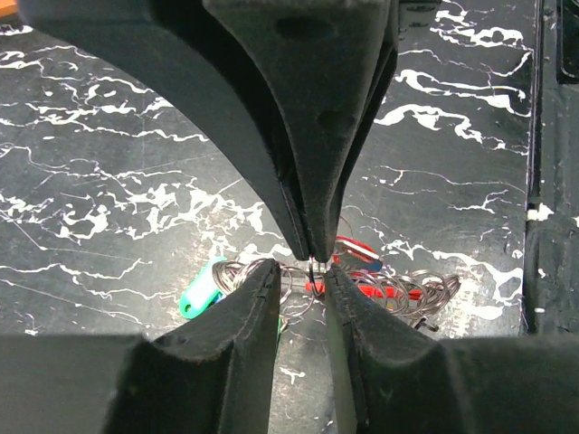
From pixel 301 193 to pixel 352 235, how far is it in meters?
0.173

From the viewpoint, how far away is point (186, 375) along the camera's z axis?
44 millimetres

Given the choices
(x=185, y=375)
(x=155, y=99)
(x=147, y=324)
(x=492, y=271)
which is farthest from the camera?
(x=155, y=99)

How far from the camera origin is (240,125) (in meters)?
0.084

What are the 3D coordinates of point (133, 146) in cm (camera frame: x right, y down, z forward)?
(-13.7, -6.3, 35.1)

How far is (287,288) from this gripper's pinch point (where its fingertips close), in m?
0.124

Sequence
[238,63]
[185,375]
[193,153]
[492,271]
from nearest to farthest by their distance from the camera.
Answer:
[185,375], [238,63], [492,271], [193,153]

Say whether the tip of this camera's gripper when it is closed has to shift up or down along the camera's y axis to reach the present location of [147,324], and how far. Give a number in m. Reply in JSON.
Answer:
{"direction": "down", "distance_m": 0.055}

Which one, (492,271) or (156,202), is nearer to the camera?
(492,271)

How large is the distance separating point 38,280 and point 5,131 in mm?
172

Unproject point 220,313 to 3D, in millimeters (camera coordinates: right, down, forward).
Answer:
(-16, 22, 92)

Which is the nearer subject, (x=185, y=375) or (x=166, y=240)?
(x=185, y=375)

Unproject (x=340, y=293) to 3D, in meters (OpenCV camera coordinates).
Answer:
(0.014, 0.020, 0.104)

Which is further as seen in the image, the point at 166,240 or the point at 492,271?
the point at 166,240

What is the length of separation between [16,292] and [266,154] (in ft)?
0.977

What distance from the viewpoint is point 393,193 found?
29.1 cm

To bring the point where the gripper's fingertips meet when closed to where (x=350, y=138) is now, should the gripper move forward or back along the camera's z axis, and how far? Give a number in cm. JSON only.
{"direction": "back", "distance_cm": 6.3}

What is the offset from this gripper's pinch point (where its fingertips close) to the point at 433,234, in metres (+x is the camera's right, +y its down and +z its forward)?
(0.098, -0.007, 0.123)

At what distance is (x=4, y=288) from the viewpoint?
305mm

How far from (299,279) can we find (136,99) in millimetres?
242

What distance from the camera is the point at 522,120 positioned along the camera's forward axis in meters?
0.303

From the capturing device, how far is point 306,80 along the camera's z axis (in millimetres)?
66

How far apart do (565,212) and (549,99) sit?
105mm

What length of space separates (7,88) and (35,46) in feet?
0.199

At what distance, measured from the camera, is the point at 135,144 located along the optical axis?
1.151 feet

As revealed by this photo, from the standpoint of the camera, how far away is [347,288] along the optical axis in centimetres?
10.8

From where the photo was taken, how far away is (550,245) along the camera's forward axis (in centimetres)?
25.8
